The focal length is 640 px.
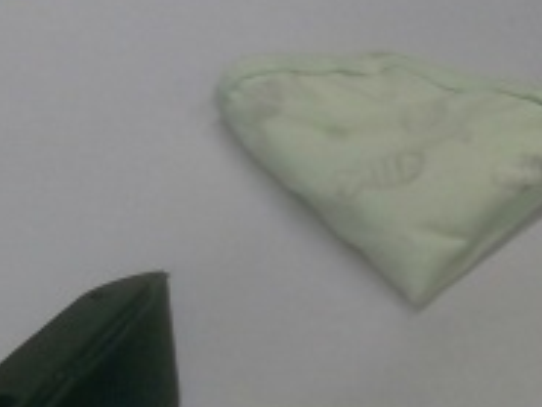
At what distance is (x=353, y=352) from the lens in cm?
20.6

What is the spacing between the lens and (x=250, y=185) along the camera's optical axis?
265 mm

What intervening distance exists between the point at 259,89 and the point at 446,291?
0.114 m

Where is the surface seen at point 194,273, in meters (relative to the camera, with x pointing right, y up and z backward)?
(-0.027, -0.026, -0.236)

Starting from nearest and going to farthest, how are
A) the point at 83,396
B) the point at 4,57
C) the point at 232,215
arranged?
the point at 83,396 → the point at 232,215 → the point at 4,57

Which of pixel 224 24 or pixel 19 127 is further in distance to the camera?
pixel 224 24

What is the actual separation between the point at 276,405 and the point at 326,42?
20.1 cm

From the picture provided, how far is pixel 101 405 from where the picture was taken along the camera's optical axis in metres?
0.076

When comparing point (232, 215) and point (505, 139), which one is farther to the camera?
point (232, 215)

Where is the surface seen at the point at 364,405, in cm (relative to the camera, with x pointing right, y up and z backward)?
(2.9, -6.3, -19.2)

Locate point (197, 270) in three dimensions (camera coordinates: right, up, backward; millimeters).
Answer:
(-26, -25, -237)

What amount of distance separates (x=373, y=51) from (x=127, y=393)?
10.57 inches

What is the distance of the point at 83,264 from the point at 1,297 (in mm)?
29

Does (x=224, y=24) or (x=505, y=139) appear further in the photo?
(x=224, y=24)

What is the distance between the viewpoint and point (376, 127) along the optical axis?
0.260 m

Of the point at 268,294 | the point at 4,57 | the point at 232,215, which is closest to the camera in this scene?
the point at 268,294

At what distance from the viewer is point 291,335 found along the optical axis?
213 millimetres

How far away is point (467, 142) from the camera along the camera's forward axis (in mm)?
234

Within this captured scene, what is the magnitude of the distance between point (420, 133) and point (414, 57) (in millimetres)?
86

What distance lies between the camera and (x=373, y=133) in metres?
0.256

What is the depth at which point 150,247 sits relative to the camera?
247 millimetres

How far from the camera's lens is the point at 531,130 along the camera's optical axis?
0.232m

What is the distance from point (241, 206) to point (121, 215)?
4.6 centimetres
